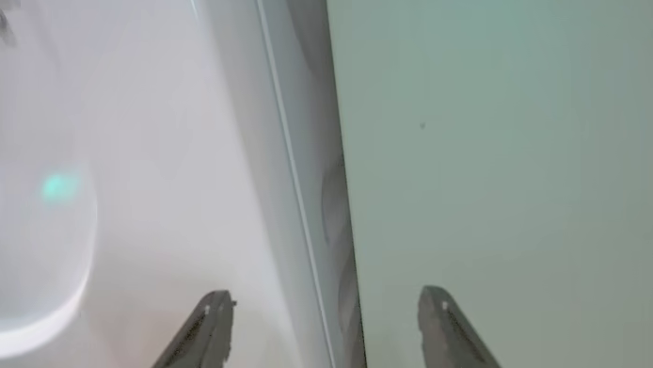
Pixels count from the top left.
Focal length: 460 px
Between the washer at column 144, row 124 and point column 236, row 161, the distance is four centimetres.
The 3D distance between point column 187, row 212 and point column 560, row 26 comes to sixteen centimetres.
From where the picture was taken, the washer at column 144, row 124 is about nineteen centimetres away.
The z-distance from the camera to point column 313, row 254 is twenty-six centimetres.
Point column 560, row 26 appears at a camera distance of fifteen centimetres.
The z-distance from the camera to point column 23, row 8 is nineteen centimetres.
